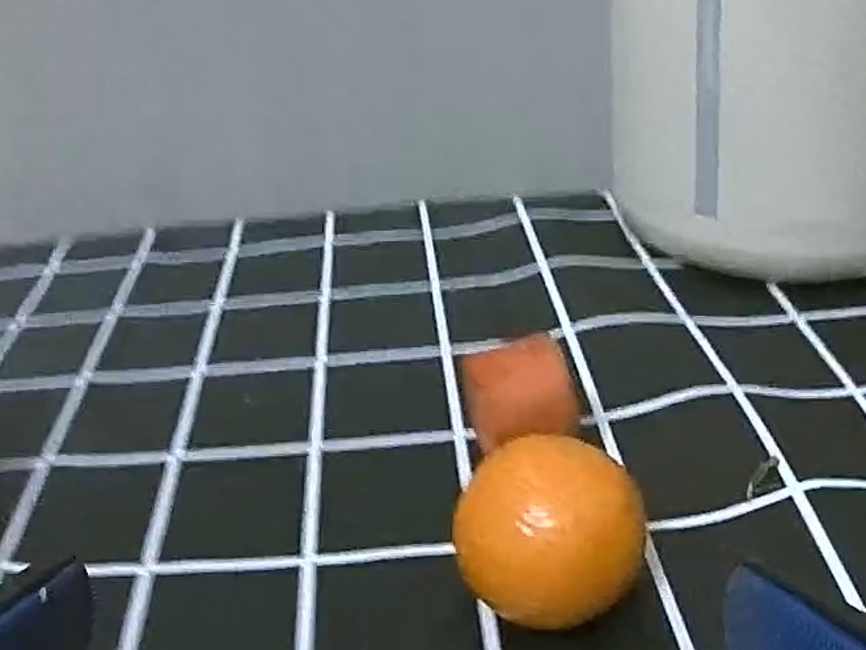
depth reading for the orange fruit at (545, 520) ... 7.0 in.
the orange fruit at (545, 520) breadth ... 1.5 in.
